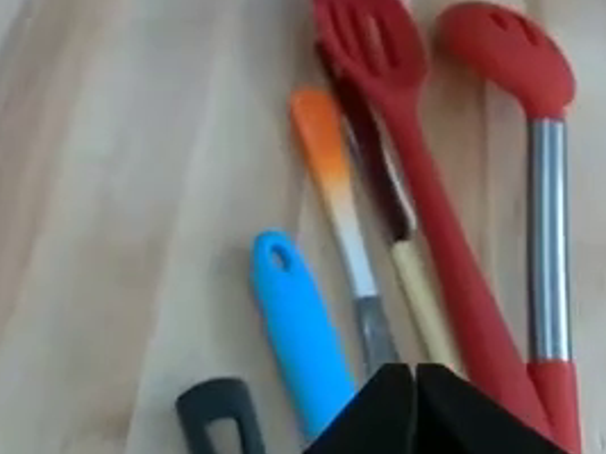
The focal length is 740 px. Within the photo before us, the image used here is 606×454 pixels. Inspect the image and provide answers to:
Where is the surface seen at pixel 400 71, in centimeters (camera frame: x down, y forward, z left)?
(-7.0, 34.0, -4.5)

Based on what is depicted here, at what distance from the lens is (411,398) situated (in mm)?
91

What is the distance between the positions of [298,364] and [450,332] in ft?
0.213

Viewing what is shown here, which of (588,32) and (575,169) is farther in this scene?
(588,32)

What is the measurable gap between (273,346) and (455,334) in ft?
0.231

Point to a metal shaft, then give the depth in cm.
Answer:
(550,237), 29.2 cm

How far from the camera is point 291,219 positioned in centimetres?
29.4

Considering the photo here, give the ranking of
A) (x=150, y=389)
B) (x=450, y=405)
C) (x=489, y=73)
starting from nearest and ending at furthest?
1. (x=450, y=405)
2. (x=150, y=389)
3. (x=489, y=73)

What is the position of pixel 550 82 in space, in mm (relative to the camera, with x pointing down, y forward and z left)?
(-65, 331, -112)

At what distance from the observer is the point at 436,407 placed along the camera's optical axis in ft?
0.283

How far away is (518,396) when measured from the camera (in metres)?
0.254

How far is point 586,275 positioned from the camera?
33.2cm

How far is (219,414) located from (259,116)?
134 millimetres

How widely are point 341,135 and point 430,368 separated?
225 mm

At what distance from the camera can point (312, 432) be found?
0.245 m

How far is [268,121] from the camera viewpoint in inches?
12.48

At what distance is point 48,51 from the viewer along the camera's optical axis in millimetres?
300

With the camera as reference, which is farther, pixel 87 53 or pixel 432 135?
pixel 432 135
